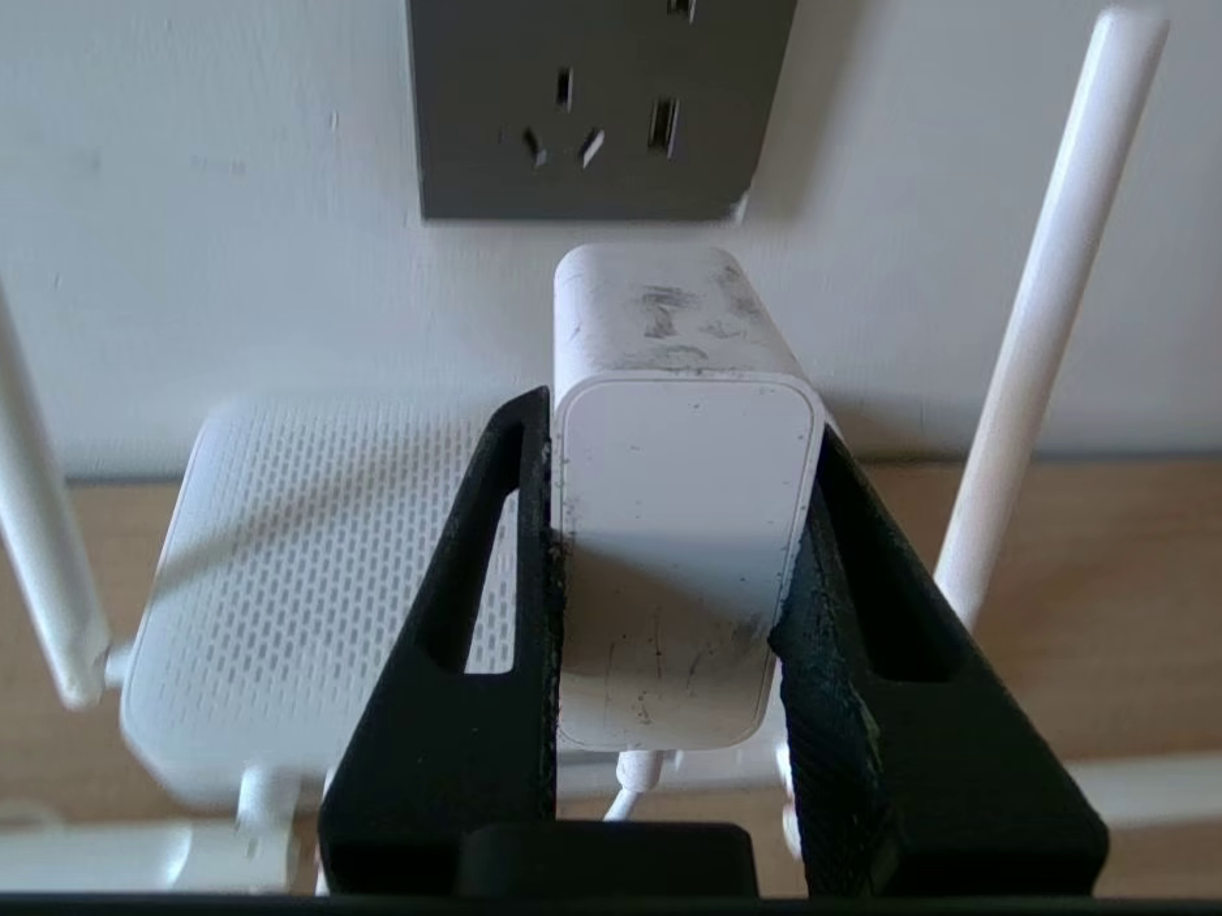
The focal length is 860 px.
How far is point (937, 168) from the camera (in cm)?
24.1
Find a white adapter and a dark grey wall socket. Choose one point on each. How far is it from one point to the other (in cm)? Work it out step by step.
White adapter: pixel (682, 525), depth ≈ 9.5 cm
Dark grey wall socket: pixel (598, 100), depth ≈ 20.8 cm
Offset across the image ≈ 9.5 cm
Depth offset = 20.8 − 9.5 = 11.3 cm
Total distance = √(offset across the image² + depth offset²) = √(9.5² + 11.3²) = 14.8 cm
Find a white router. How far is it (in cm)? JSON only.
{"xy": [310, 592], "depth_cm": 22.4}
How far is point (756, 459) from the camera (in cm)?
9.1
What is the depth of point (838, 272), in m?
0.260
